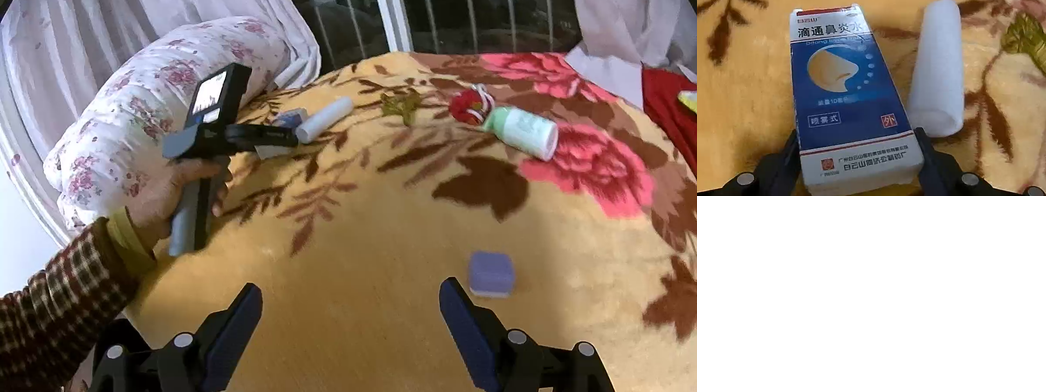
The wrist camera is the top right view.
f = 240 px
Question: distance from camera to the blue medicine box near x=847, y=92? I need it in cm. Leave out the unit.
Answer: 11.1

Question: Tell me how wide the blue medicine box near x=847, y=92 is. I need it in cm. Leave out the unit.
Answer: 4.9

